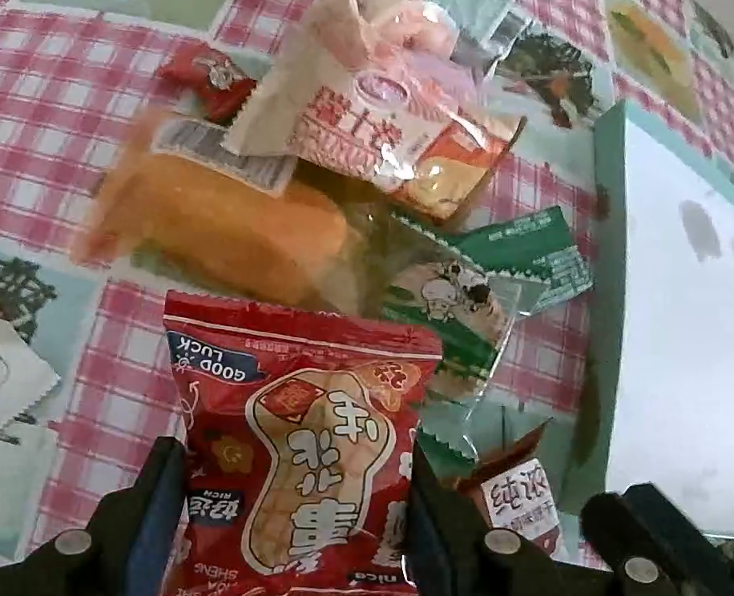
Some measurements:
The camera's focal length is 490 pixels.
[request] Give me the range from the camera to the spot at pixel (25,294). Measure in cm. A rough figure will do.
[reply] ~16 centimetres.
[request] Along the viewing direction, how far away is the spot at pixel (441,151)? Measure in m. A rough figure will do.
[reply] ~0.17 metres.
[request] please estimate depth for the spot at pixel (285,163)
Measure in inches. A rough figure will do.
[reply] ~6 inches.
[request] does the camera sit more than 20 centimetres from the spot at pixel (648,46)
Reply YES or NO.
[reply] YES.
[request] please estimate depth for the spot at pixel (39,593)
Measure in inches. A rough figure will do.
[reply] ~2 inches.
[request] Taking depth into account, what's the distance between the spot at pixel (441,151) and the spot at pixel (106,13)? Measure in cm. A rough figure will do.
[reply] ~18 centimetres.
